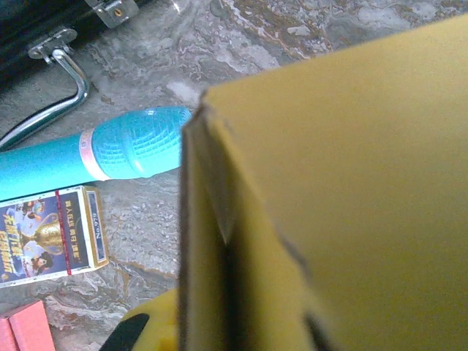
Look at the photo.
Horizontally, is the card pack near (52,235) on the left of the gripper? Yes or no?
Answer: Yes.
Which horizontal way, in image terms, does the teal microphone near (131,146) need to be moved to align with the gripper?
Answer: Right.
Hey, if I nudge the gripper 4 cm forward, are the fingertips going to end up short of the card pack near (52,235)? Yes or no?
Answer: Yes.
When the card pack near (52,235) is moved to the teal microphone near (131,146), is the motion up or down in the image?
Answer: Up.
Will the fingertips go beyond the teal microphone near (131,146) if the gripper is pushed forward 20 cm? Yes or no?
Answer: Yes.
